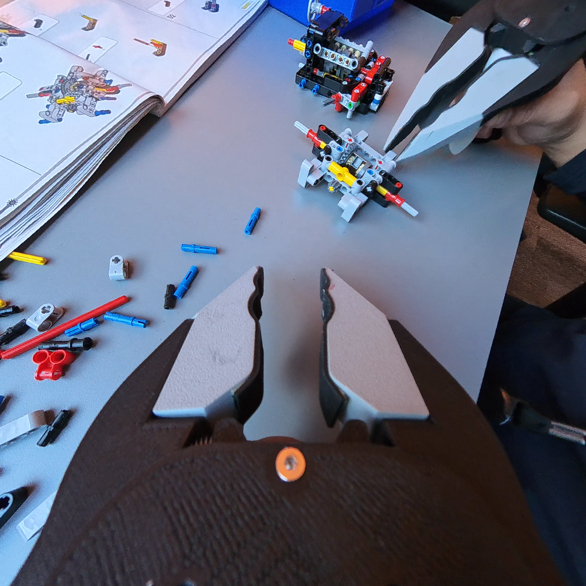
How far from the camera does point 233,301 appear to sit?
0.102 m

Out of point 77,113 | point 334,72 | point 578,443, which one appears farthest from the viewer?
point 334,72

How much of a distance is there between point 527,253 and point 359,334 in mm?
1591

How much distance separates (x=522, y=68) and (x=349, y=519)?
292 millimetres

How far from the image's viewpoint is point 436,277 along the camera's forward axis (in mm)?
200

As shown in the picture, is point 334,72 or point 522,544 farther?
point 334,72

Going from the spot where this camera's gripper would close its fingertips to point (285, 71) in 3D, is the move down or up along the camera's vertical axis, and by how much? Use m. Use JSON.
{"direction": "up", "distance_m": 0.236}

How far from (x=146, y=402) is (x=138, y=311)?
0.108 m

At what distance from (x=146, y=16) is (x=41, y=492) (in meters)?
0.428

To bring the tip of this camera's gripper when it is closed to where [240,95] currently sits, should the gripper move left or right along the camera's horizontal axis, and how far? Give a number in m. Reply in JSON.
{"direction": "left", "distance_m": 0.053}

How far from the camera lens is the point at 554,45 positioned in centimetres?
17.3

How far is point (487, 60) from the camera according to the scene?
20.5cm

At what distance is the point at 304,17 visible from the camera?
319 mm

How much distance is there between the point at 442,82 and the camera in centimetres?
20.4

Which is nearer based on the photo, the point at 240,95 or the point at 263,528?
the point at 263,528

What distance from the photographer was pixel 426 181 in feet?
0.801

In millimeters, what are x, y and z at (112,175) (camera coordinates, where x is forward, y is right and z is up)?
(190, -140, 90)

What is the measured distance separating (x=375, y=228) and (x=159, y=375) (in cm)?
19.5

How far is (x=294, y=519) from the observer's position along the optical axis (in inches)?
1.69

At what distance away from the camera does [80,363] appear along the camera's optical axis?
0.139 meters

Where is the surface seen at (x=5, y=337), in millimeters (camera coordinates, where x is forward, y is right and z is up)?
(134, -156, -24)

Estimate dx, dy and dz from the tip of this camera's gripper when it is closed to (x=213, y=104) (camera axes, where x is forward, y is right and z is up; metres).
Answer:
(0.087, -0.078, 0.169)

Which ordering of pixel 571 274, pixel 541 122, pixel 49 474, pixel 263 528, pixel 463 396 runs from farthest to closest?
pixel 571 274 → pixel 541 122 → pixel 49 474 → pixel 463 396 → pixel 263 528

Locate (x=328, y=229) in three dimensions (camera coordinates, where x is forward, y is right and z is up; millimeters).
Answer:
(203, 30, 53)

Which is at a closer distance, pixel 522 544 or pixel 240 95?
pixel 522 544

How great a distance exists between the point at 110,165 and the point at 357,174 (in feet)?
0.653

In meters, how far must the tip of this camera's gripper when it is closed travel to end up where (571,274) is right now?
1.688
